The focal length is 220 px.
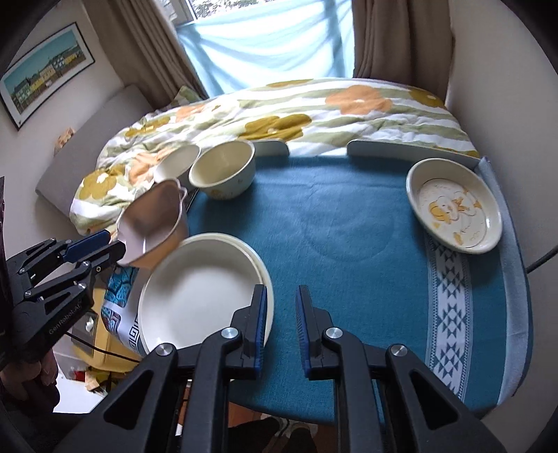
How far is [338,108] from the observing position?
0.733 metres

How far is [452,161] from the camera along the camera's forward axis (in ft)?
0.823

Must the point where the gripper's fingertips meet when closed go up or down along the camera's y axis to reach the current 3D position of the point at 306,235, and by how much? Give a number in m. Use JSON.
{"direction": "up", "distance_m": 0.040}

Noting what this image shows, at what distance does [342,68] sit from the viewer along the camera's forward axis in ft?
3.340

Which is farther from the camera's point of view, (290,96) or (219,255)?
(290,96)

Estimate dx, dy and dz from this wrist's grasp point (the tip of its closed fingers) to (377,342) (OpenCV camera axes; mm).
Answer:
(105, 76, 66)

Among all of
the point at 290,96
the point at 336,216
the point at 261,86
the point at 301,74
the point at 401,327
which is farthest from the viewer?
the point at 301,74

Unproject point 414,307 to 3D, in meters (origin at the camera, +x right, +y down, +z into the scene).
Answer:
(0.156, 0.080, 0.201)

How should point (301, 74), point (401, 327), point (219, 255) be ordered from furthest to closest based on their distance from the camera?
point (301, 74), point (219, 255), point (401, 327)

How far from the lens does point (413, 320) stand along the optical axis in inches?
7.66

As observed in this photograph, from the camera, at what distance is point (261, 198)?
336mm

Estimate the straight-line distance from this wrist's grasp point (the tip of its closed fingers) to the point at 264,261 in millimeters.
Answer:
150

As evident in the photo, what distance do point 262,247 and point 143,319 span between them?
0.624 ft

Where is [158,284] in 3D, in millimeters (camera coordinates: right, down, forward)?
(-165, 65, 257)

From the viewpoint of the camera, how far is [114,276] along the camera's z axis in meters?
0.312

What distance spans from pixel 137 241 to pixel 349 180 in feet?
1.259

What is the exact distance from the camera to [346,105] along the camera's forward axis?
2.407ft

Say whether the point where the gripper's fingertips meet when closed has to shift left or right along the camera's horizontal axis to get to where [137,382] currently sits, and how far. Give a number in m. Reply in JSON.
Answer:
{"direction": "left", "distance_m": 0.049}

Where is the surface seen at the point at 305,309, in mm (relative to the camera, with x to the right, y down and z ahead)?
(12, 31, 90)

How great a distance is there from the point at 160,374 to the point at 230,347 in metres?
0.029

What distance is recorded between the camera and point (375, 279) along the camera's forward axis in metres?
0.232

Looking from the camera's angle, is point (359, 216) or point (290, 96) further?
point (290, 96)

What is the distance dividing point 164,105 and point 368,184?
175.6 centimetres

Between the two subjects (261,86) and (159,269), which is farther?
(261,86)

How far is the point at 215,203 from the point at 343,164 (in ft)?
0.743

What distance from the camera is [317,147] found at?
0.616 m

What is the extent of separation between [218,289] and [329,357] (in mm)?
204
